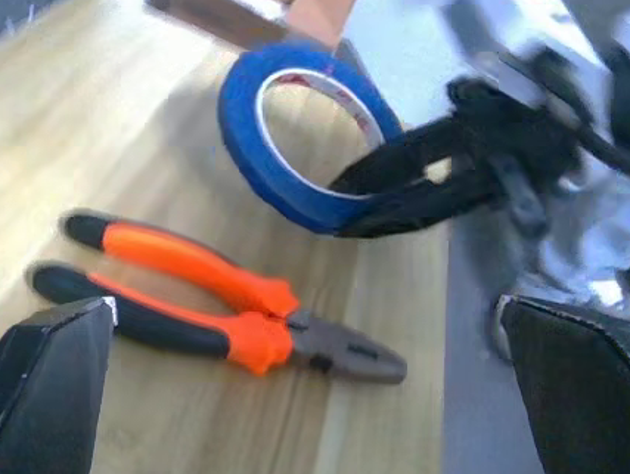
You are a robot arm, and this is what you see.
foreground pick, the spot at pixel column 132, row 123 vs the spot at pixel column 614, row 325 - The spot at pixel column 614, row 325
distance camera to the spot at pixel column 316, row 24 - 1.01 meters
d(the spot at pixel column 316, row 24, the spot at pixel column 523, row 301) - 0.97 meters
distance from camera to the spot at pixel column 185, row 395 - 0.21 meters
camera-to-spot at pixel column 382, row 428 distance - 0.24 meters
